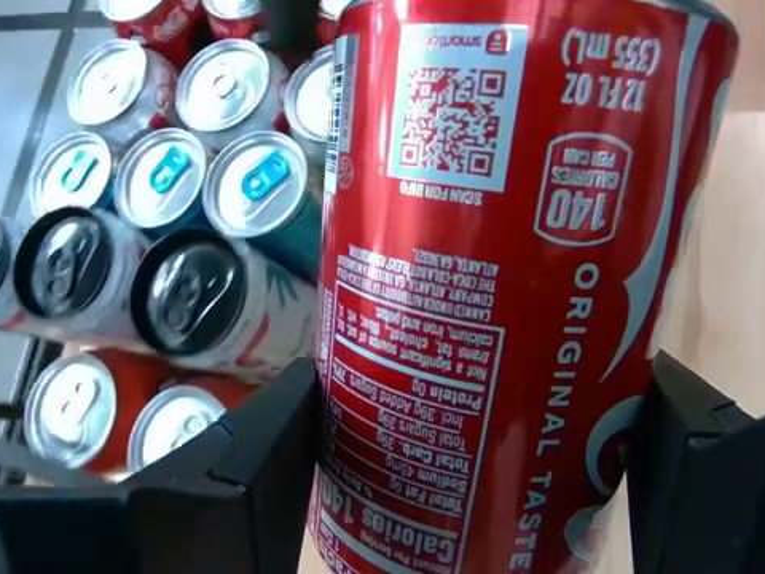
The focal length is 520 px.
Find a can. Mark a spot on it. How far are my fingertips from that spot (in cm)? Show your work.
Where the fingertips would meet: pixel (424, 381), depth ≈ 11.0 cm
Can: pixel (502, 273), depth ≈ 6.8 cm
Ahead = object depth − fingertip depth = 6.8 − 11.0 = -4.2 cm
Right of the fingertips ≈ 0.6 cm
Down from the fingertips ≈ -2.1 cm
Straight-line distance = √(ahead² + right² + down²) = √((-4.2)² + 0.6² + (-2.1)²) = 4.7 cm
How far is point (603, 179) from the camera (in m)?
0.064
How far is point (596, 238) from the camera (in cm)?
6.6
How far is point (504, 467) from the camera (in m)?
0.079
